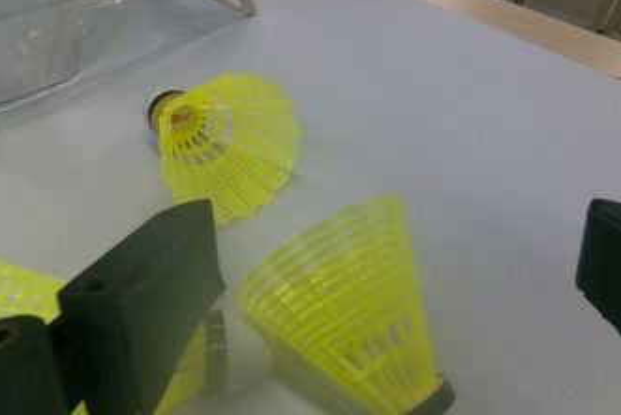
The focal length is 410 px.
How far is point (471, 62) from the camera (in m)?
0.282
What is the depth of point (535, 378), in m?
0.147
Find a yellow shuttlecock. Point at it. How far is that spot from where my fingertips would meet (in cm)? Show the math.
Where the fingertips would meet: pixel (392, 213), depth ≈ 11.2 cm
Yellow shuttlecock: pixel (224, 124), depth ≈ 20.4 cm
Ahead = object depth - fingertip depth = 20.4 - 11.2 = 9.2 cm
Right of the fingertips ≈ -7.7 cm
Down from the fingertips ≈ -3.9 cm
Total distance = √(ahead² + right² + down²) = √(9.2² + (-7.7)² + (-3.9)²) = 12.6 cm
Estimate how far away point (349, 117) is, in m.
0.238
